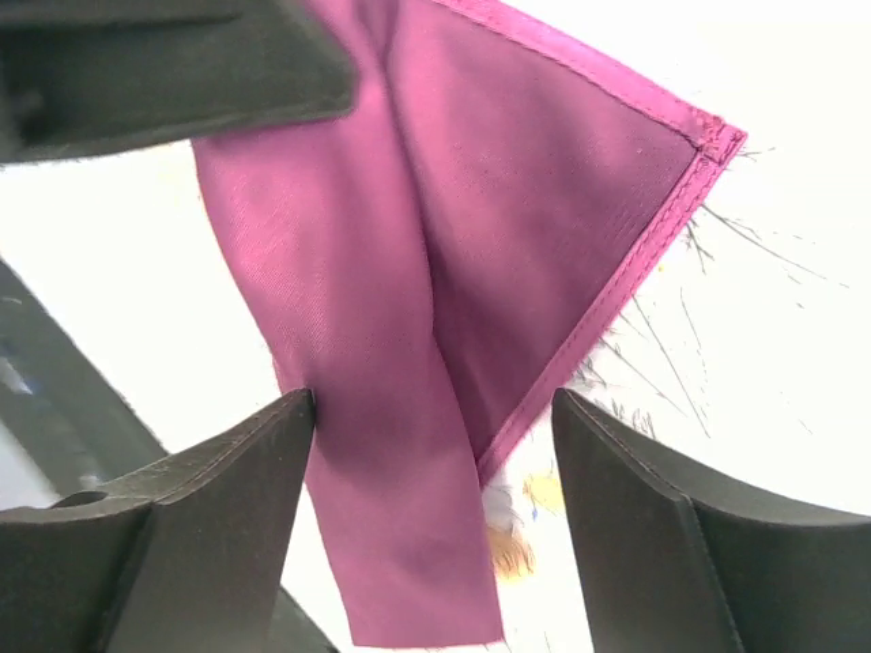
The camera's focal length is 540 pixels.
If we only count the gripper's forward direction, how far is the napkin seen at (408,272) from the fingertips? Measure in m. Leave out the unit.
0.030
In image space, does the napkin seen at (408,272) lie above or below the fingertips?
above
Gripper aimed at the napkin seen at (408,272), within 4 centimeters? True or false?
true
